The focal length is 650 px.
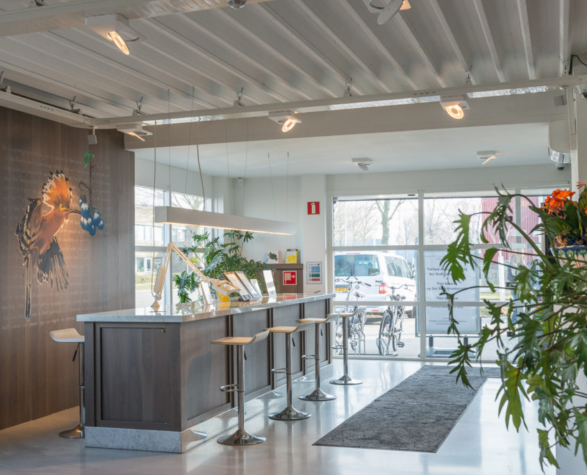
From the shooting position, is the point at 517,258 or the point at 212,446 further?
the point at 517,258

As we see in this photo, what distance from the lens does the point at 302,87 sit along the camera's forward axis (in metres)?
6.06

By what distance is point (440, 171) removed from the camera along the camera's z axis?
9.83 meters

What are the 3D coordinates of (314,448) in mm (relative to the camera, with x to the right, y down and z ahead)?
(161, 1636, 5059)

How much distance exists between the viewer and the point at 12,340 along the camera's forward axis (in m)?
5.98

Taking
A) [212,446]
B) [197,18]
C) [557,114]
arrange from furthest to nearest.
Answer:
[557,114], [212,446], [197,18]

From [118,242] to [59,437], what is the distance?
263 cm

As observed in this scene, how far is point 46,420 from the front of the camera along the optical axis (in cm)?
617

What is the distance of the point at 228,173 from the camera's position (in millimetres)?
9953

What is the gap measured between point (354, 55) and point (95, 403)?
344 cm

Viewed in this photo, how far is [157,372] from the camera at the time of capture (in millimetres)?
5160

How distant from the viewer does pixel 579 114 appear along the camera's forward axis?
560 cm

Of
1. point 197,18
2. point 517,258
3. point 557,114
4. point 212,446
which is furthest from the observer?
point 517,258

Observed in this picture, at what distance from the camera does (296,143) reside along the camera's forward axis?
7.59m

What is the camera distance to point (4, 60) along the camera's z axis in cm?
509

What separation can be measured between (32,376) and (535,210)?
5.31 m

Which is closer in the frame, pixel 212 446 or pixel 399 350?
pixel 212 446

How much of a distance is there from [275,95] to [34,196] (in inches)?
99.4

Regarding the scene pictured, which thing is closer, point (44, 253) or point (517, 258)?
point (44, 253)

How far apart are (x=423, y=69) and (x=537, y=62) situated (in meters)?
0.94

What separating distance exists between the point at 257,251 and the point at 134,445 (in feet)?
18.6

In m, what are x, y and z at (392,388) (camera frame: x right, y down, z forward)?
(1.14, 1.74, 7.53)

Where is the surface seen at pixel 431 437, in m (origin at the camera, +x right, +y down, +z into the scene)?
(1.11, 1.62, 5.30)
